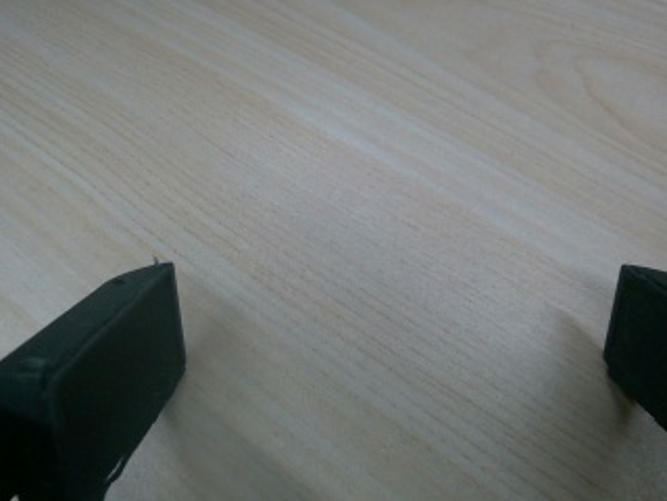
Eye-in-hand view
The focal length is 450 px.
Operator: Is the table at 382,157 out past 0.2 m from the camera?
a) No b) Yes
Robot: a
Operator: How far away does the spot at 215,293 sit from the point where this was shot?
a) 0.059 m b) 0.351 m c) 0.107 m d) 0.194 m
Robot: c
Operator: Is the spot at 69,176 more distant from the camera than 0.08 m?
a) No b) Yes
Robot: b
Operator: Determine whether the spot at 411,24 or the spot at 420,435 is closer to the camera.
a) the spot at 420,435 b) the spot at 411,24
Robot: a
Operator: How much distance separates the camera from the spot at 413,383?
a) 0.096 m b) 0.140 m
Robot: a
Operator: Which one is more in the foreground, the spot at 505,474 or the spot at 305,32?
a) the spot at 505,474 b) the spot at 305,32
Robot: a
